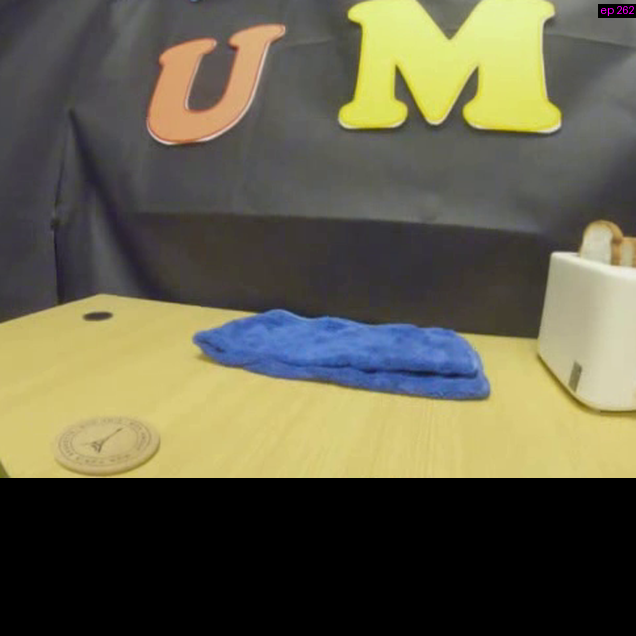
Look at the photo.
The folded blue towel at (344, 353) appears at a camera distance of 47 cm.
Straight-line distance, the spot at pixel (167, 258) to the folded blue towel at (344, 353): 49 cm.
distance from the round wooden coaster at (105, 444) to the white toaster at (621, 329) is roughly 49 cm
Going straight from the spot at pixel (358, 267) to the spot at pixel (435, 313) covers 15 cm.
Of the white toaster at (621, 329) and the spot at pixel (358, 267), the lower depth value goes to the white toaster at (621, 329).
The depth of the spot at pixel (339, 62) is 69 cm.
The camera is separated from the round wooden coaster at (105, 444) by 28 cm.
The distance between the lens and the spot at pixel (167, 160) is 81 cm.
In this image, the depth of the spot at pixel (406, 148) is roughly 64 cm.
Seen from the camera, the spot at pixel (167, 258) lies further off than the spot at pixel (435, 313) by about 18 cm.
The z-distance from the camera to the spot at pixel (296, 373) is 45 cm.
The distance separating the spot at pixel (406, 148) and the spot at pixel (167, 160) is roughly 48 cm.
